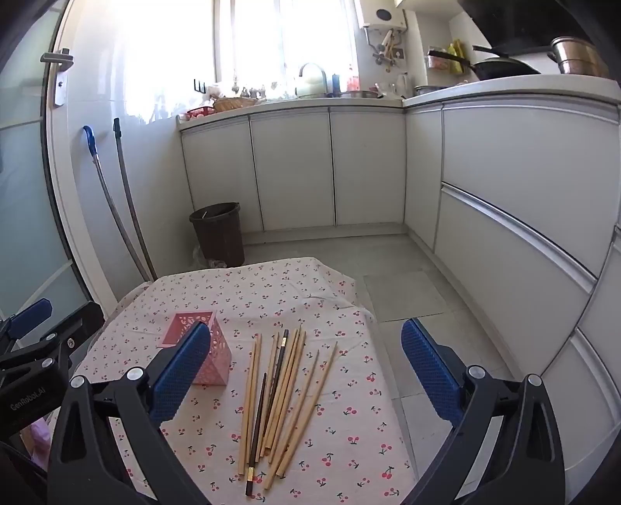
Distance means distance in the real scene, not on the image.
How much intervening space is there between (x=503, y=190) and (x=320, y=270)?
558 mm

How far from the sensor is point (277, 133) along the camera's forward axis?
1076 millimetres

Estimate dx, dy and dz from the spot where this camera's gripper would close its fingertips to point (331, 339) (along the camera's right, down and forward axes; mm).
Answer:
(42, 106, 267)

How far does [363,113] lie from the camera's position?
102.0cm

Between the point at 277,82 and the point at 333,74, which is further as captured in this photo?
the point at 277,82

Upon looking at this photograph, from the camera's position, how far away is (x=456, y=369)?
0.069 meters

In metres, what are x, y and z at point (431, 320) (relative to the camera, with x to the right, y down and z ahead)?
(0.433, 0.221, 0.729)

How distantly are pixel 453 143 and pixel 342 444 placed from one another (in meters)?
0.909

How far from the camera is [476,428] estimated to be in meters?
0.039

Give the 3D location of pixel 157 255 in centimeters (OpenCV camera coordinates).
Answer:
(-65.1, -0.4, 90.5)

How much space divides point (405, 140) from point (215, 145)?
99.6cm

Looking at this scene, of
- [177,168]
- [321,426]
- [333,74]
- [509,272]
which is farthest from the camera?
[333,74]

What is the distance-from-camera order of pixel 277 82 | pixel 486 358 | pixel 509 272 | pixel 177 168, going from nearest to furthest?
1. pixel 509 272
2. pixel 486 358
3. pixel 177 168
4. pixel 277 82

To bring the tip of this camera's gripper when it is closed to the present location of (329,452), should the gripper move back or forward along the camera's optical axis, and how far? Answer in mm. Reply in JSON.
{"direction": "forward", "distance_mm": 89}

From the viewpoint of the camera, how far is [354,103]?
0.989 metres

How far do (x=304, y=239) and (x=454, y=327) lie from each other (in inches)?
36.32

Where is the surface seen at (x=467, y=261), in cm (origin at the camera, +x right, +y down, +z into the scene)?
(56.1, 1.6, 70.1)

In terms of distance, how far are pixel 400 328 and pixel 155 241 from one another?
1026 mm

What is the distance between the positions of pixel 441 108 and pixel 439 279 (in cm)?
71.3

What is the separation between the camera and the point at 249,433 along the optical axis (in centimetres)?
24.4

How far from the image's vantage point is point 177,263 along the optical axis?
1062 mm

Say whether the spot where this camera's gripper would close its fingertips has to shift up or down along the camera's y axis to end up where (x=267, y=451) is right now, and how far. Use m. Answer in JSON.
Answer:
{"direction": "down", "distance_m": 0.206}

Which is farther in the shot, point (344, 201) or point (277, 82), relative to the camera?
point (277, 82)

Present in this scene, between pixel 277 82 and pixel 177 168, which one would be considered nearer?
pixel 177 168

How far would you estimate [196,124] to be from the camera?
102.4cm

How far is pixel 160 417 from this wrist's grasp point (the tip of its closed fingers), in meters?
0.091

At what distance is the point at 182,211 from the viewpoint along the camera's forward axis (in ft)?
3.695
